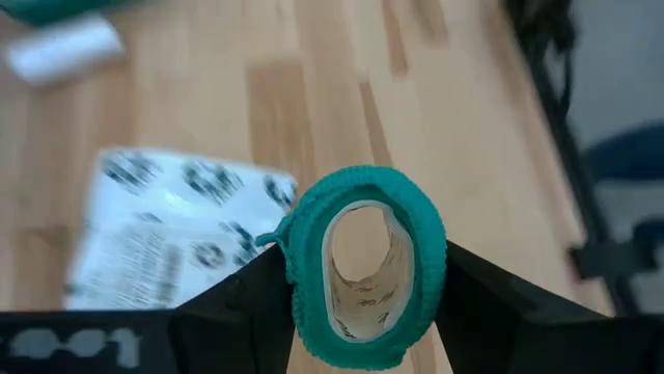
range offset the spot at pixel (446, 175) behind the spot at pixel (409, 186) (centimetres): 17
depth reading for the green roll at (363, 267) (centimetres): 23
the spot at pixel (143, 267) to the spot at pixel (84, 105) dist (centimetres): 16
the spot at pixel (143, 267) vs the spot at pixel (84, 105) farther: spot at pixel (84, 105)
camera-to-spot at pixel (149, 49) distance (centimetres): 28
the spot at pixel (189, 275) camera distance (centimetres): 18
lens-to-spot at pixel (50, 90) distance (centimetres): 26
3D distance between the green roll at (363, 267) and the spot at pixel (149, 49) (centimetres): 25
